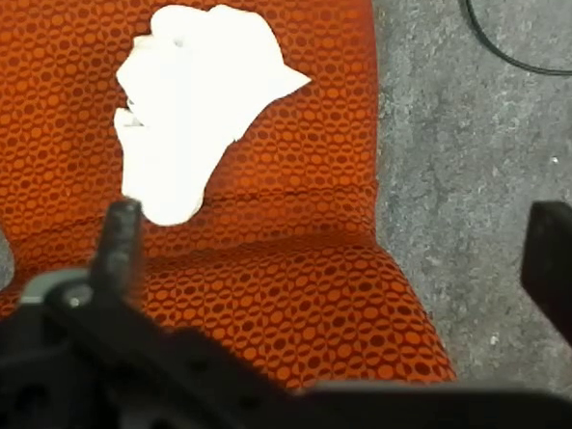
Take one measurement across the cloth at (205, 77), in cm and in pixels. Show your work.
Physical span: about 24.8 cm
Edge pixels: (122, 173), (259, 15)
Span in pixels = sqrt((259 - 122)^2 + (173 - 15)^2) = 209 px
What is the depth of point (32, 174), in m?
0.879
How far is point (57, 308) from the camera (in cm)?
11.2
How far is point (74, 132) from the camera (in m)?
0.854
